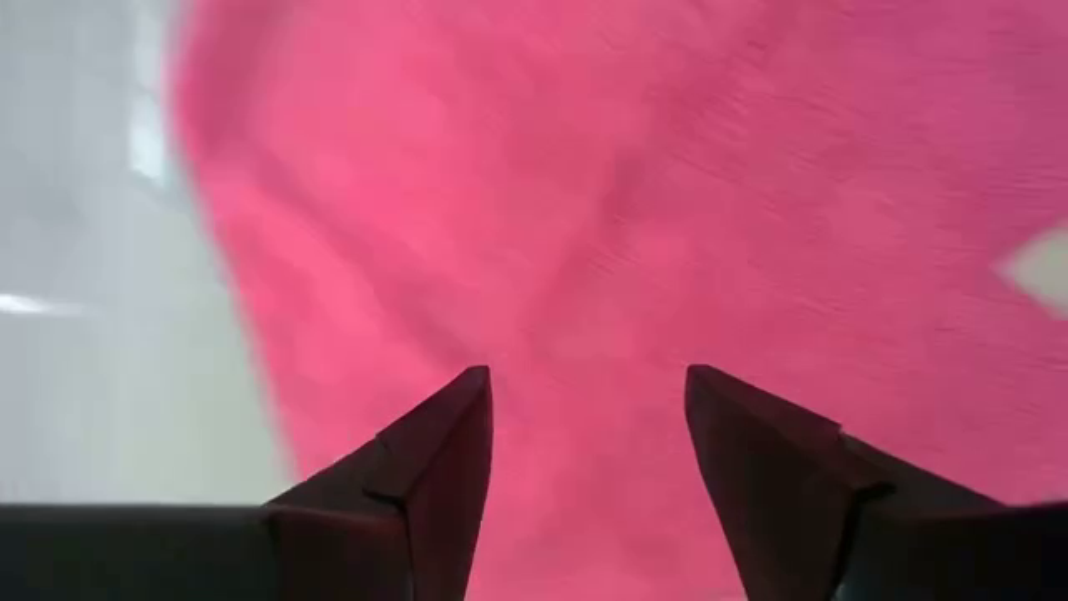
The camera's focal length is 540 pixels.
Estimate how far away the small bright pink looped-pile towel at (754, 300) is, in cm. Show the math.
Actual size ≈ 26.3 cm
Edge pixels: (241, 300), (1032, 300)
Apparent size = 1032 - 241 = 791 px
Depth = focal length * actual size / apparent size = 540 * 26.3 / 791 = 18.0 cm
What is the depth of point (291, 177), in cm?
20.7
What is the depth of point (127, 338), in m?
0.233
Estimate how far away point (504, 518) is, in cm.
18.9
